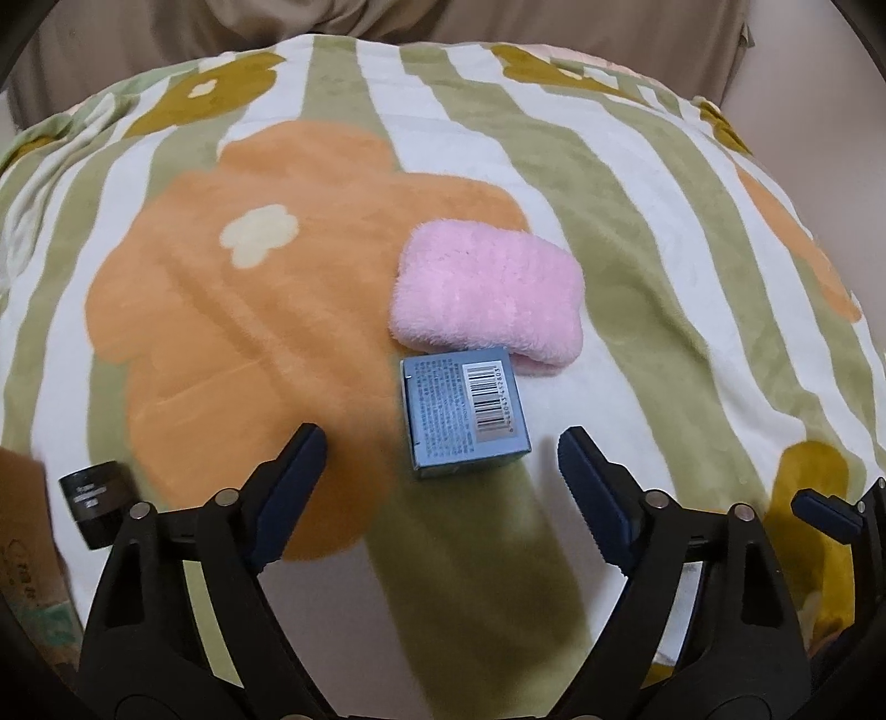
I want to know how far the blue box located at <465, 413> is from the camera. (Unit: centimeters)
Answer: 10.4 centimeters
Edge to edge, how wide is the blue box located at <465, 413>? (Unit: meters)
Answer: 0.037 meters
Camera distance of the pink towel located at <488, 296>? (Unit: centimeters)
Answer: 12.2 centimeters
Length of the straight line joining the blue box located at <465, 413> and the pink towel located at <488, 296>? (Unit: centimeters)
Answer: 4.4 centimeters
